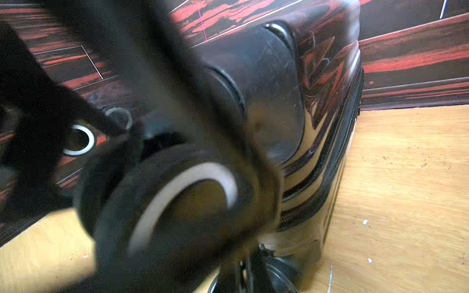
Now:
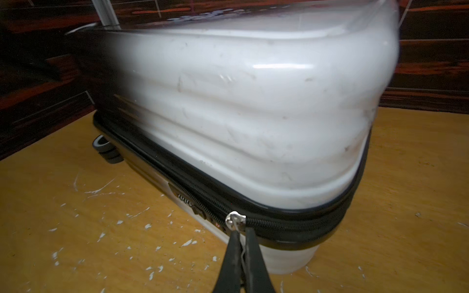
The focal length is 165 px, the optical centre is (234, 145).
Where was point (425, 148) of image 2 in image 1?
out of view
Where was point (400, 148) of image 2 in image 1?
out of view
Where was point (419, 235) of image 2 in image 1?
out of view
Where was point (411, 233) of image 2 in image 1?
out of view
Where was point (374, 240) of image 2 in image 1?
out of view
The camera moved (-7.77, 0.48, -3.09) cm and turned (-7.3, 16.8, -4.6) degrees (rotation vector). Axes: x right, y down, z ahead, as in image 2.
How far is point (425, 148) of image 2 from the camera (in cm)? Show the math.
Match in image 1: out of view, so can't triangulate
Estimated depth ≈ 34.2 cm
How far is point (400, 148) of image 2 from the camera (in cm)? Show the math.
Match in image 1: out of view, so can't triangulate
Estimated depth ≈ 34.7 cm
